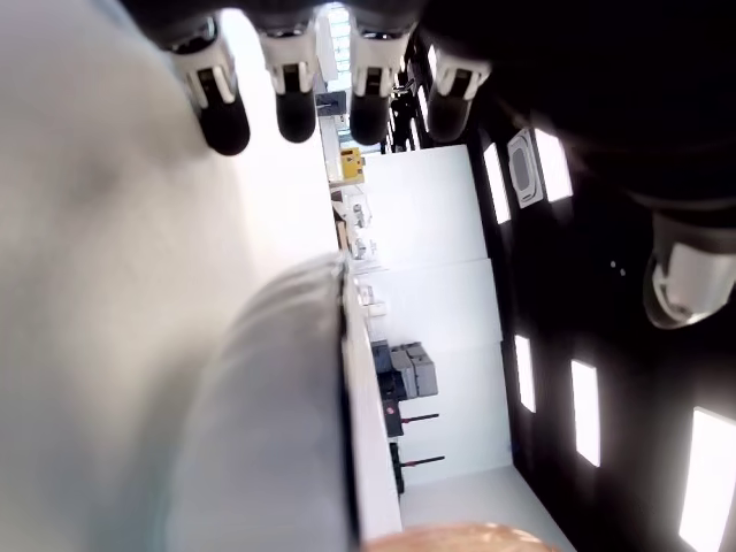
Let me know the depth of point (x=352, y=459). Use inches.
1.7 in
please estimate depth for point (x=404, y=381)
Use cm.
338.3 cm
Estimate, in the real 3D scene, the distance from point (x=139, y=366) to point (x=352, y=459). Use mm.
46 mm
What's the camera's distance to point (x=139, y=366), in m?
0.072 m
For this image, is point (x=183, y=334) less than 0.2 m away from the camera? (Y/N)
Y
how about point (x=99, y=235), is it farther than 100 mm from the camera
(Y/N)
N
